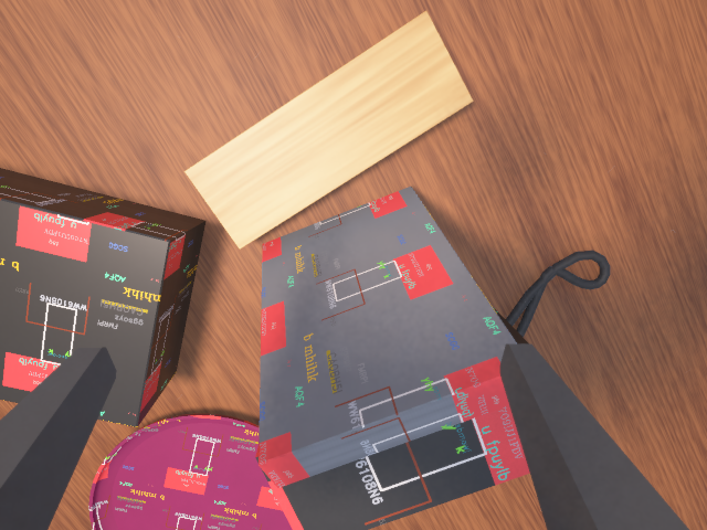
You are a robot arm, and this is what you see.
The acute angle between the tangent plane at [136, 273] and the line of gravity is 90 degrees.
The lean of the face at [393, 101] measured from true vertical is 90 degrees.
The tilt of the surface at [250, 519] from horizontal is 0 degrees.
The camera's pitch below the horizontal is 75 degrees.
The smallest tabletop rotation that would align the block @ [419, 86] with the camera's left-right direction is 32 degrees.
